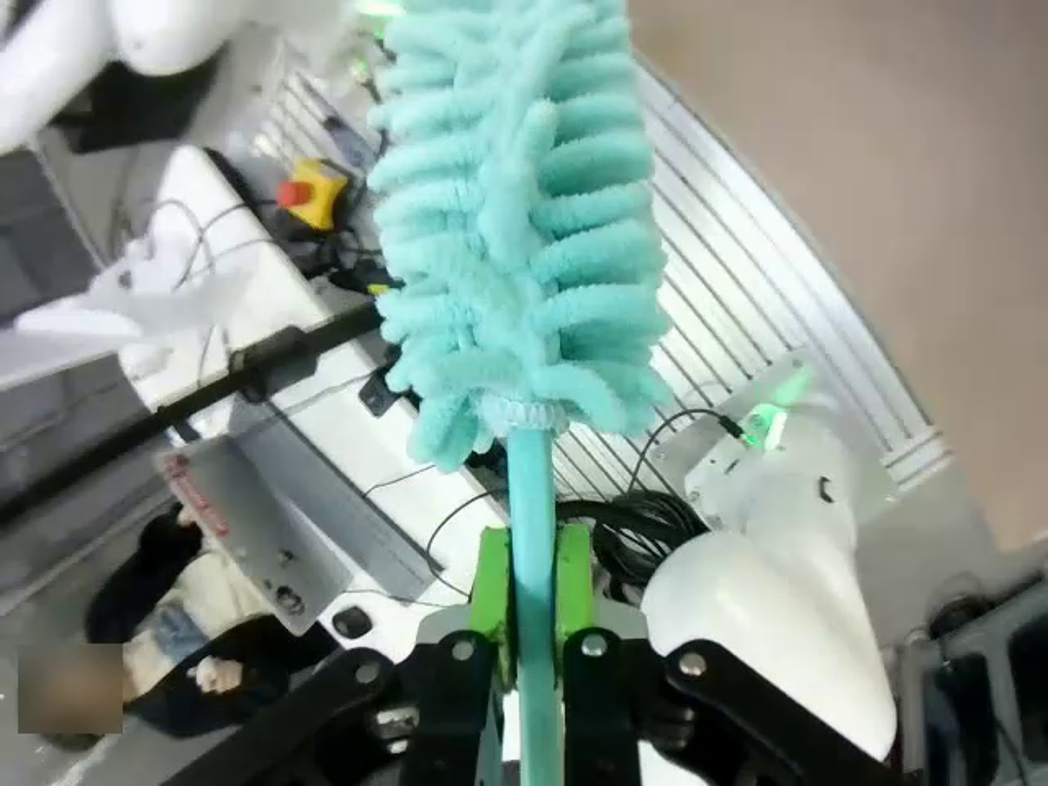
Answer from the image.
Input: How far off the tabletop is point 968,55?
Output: around 0.0 cm
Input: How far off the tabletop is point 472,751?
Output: around 48.4 cm
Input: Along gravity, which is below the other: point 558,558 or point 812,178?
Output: point 812,178
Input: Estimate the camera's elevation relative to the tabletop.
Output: around 52.2 cm
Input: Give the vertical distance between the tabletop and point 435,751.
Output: around 48.6 cm
